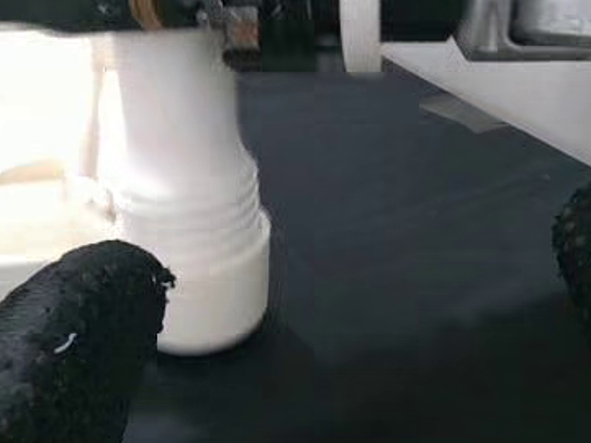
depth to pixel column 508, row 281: 29cm
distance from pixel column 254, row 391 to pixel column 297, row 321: 4cm
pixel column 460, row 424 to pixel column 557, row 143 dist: 24cm
